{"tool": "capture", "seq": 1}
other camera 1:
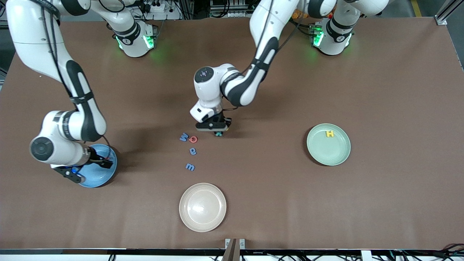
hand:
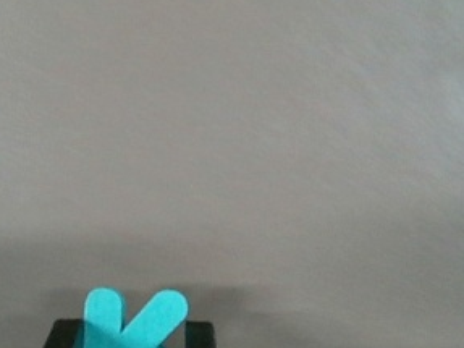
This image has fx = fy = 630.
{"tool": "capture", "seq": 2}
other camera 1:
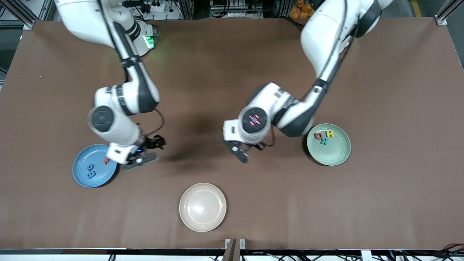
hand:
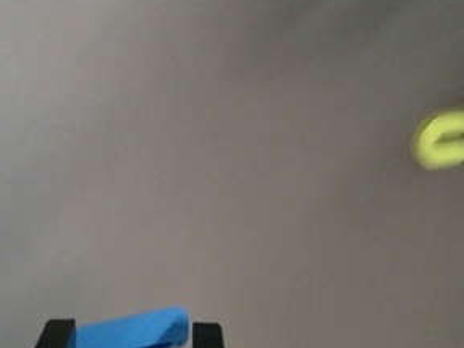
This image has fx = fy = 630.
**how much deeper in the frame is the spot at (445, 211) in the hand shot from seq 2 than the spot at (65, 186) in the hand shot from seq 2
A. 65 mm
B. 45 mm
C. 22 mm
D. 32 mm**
B.

